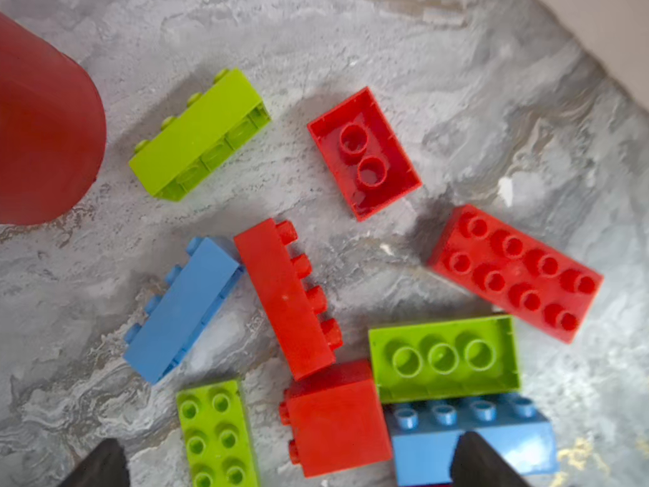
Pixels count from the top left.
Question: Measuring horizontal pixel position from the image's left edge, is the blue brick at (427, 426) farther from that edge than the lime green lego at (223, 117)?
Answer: yes

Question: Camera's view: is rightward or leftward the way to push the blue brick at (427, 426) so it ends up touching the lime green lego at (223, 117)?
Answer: leftward

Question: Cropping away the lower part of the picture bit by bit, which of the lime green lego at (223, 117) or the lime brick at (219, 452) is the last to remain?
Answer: the lime green lego

